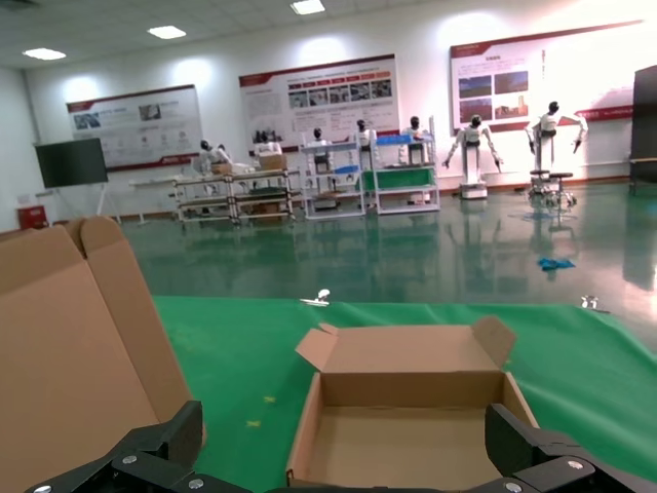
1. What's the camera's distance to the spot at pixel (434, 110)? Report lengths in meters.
5.66
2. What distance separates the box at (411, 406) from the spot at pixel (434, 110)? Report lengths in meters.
5.73
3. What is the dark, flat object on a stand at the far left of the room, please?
A black display screen
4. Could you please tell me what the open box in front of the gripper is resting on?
The open box is resting on a green cloth-like surface.
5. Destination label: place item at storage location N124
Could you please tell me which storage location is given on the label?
The label gives storage location N124.
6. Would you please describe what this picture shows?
Two black gripper parts reach toward open cardboard boxes on a green surface, with humanoid robots, shelving racks and wall posters in the large room behind.
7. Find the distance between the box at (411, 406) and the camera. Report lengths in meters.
0.52
